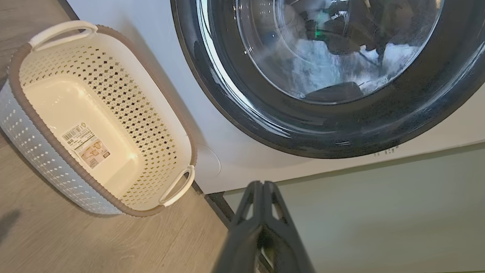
What's the actual width across the basket at (89, 122)? No need to be exact.
Answer: 30 cm wide.
What's the z-distance of the basket at (89, 122) from the camera? No need to be exact.
Answer: I'd say 48 cm.
